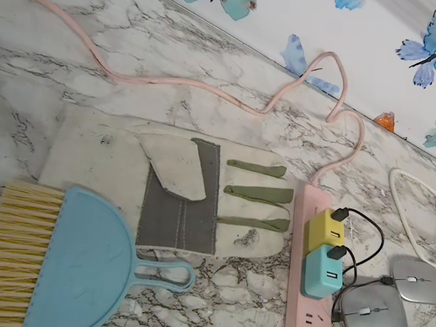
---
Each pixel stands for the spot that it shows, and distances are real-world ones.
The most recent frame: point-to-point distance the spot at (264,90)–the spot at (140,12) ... 19 cm
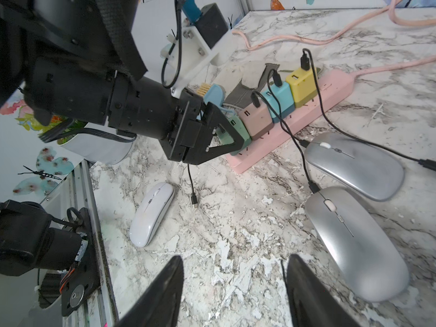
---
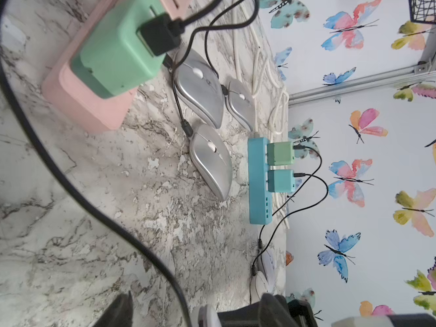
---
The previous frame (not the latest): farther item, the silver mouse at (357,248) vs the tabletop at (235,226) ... the tabletop
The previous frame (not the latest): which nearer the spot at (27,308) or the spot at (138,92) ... the spot at (138,92)
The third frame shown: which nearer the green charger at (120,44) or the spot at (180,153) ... the green charger at (120,44)
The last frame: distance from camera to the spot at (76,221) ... 14 cm
